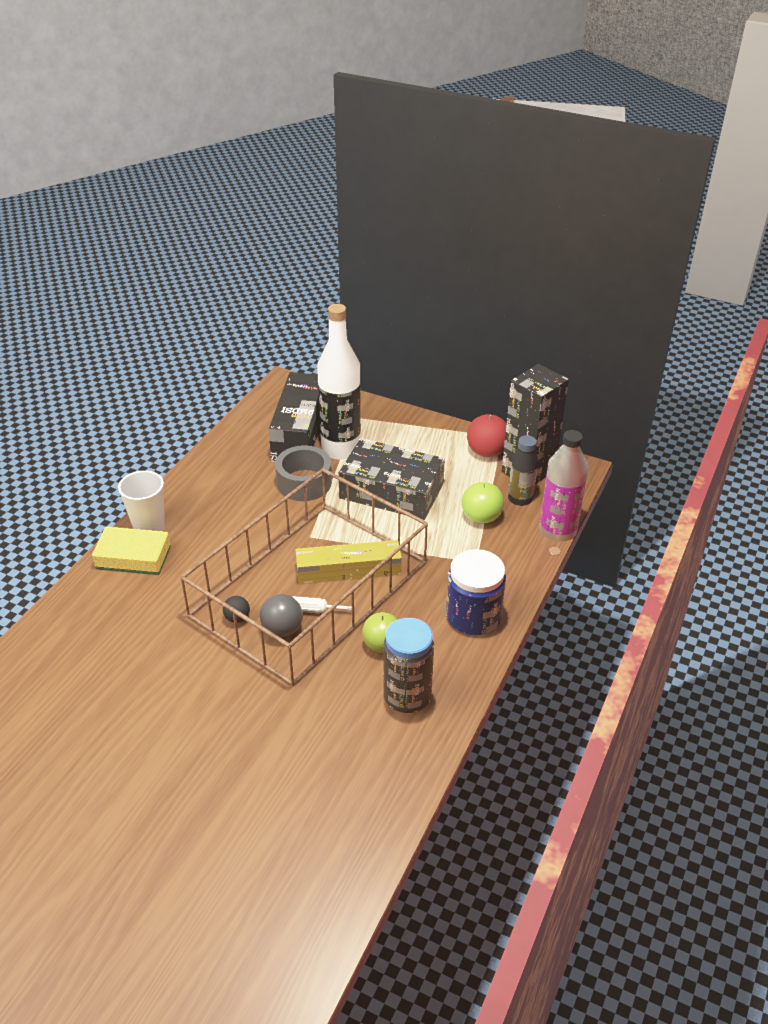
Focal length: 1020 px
Please identify which of the bottle at 523,472 and the surface at 227,290 is nearest the camera. -> bottle at 523,472
From the camera's point of view, which is nearer: the screwdriver at 316,605 or the surface at 627,155? -> screwdriver at 316,605
Which is nearest the camera out of the surface at 254,240 and the surface at 313,391? -> surface at 313,391
Tell me the distance from the viewpoint to the surface at 292,405. Measure in metres. Leave out the unit. -> 1.92
Any idea how far the screwdriver at 316,605 is from the box at 535,415 (metres)? Leave out the unit. -> 0.50
How far does the camera sit from the box at 535,415 (metres)? Leave out the unit. -> 1.75
Depth estimate for the surface at 97,591, please. Measure in metres. Leave out the unit. -> 1.66
What's the depth of the surface at 659,883 in this frame (metres)? Leave out the unit. -> 1.95
